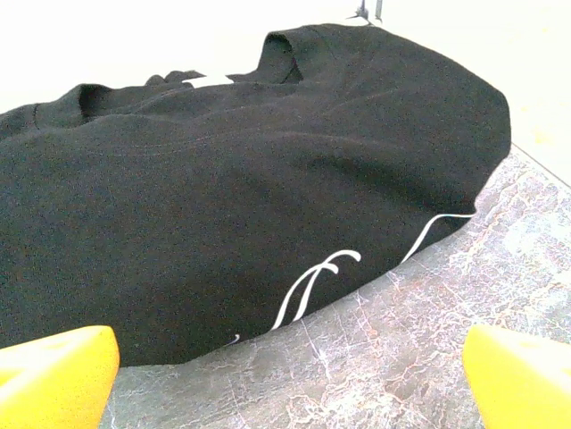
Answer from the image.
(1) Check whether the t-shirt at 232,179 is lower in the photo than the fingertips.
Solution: no
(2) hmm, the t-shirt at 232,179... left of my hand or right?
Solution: left
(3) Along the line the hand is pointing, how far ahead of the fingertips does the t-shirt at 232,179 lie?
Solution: 0.069 metres
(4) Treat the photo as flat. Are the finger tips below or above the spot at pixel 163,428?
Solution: above
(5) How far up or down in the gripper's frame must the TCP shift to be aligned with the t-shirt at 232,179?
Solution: up 0.021 metres
